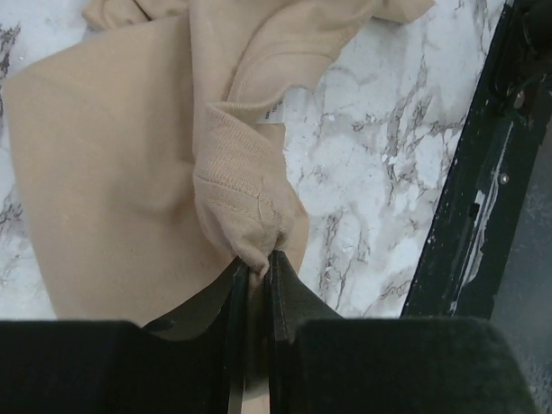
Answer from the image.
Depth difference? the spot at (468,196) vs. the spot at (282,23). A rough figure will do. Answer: 193 mm
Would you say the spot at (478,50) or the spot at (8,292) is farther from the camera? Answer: the spot at (478,50)
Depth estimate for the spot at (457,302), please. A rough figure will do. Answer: 380 mm
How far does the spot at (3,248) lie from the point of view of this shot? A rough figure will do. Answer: 219 mm
